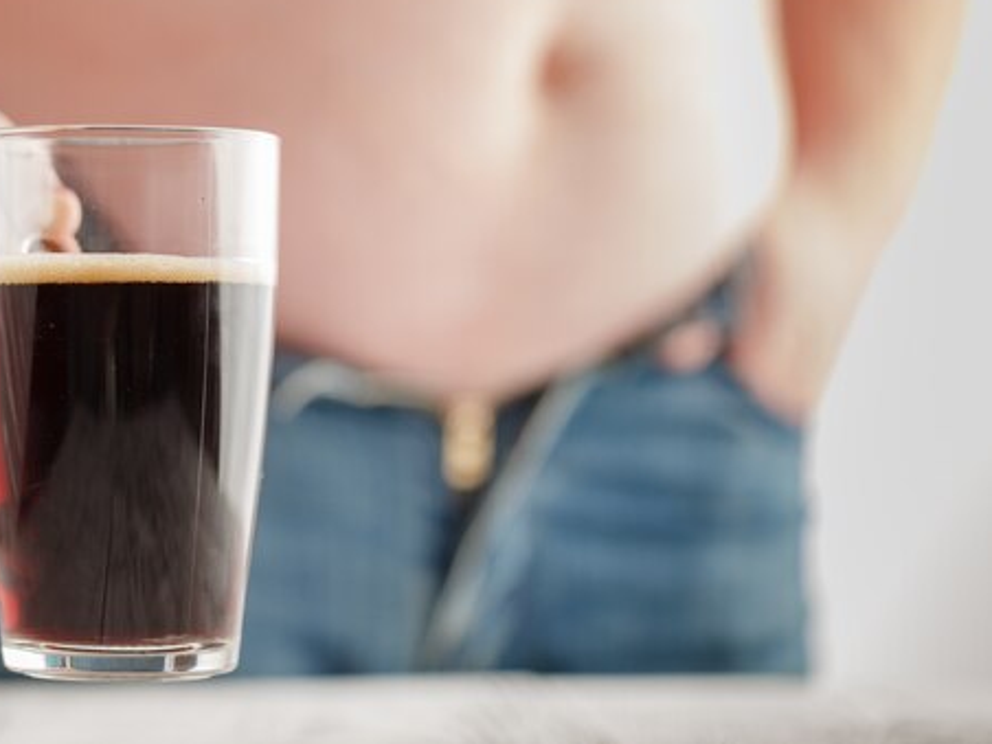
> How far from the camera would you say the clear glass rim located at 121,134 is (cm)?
78.8 centimeters from the camera.
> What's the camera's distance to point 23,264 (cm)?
It's 79.7 centimeters away.
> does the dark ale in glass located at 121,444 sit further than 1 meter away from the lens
nope
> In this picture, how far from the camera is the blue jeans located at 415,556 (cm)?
Roughly 116.5 centimeters from the viewpoint.
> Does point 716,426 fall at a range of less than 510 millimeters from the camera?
nope
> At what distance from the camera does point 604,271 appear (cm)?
120.1 centimeters from the camera.
